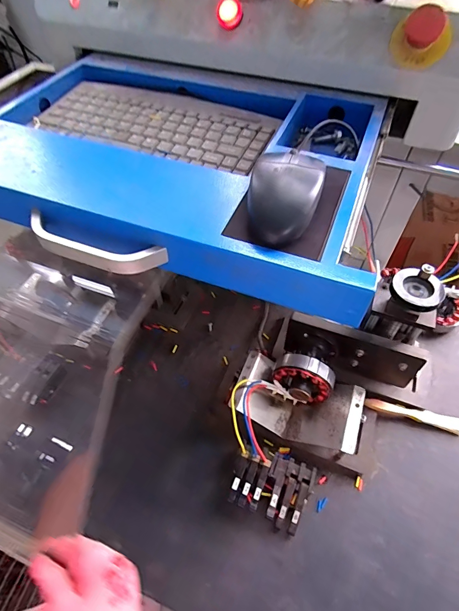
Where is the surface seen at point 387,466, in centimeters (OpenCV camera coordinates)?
(23.1, 23.5, 52.6)

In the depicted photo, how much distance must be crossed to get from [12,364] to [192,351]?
11.50 inches

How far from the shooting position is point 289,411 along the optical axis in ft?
1.809

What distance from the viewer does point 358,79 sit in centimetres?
41.4

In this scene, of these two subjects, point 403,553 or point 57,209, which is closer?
point 57,209

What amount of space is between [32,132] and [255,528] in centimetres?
53.1

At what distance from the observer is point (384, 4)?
39.6 cm

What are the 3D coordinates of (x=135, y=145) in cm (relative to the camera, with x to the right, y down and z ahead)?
(-10.5, -18.0, 40.4)

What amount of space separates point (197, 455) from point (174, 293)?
286mm

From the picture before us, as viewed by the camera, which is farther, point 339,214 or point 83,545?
point 83,545

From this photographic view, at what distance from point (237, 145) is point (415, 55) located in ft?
0.694

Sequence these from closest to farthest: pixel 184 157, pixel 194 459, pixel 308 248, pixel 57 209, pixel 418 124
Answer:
pixel 308 248 < pixel 57 209 < pixel 184 157 < pixel 418 124 < pixel 194 459

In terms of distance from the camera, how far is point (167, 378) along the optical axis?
1.990 ft

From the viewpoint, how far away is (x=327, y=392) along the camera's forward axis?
1.648 feet

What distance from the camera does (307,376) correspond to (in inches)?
19.41

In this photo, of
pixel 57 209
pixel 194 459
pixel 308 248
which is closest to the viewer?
pixel 308 248

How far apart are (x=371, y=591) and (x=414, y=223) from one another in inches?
46.75

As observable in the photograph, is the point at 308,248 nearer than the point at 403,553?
Yes

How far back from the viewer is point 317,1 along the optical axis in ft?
1.334

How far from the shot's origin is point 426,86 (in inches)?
15.90

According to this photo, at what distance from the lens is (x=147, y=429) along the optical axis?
555 mm

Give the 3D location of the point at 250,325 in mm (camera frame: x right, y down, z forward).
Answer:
(39, 37, 667)

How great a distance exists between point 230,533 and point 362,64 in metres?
0.582
